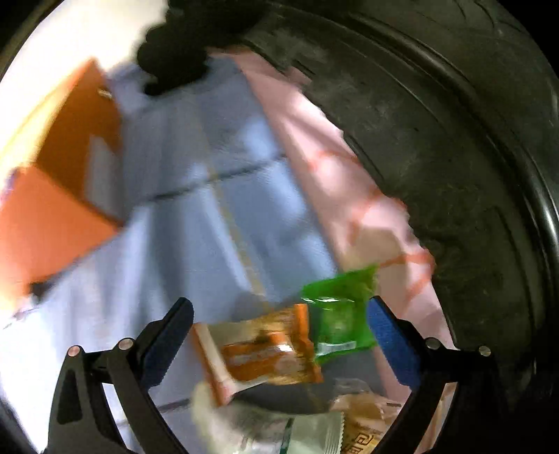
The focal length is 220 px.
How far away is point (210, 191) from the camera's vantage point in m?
0.194

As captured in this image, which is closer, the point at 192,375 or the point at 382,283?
the point at 192,375

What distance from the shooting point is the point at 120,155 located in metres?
0.196

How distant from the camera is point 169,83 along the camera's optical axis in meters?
0.222

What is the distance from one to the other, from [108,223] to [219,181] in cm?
11.7

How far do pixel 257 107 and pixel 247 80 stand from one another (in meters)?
0.069

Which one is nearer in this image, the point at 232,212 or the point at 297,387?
the point at 297,387

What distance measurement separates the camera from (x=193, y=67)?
221 mm

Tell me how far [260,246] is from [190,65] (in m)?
0.281

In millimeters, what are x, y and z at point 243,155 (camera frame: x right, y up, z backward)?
(-38, 85, -209)

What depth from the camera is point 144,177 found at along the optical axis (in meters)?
0.191

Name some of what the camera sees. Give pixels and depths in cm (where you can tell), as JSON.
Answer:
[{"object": "tyre", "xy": [454, 157]}, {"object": "blue mat", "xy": [167, 244], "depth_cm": 17.5}, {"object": "green packet", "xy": [335, 314]}, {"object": "orange packet", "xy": [269, 353]}]

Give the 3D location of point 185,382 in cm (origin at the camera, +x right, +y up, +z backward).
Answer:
(-8.1, -12.5, -14.0)

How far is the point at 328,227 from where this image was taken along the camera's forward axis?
0.197m

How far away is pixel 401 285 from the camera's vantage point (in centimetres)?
18.2

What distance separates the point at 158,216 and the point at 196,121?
12.7cm

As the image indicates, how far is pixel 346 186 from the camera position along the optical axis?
0.211 metres
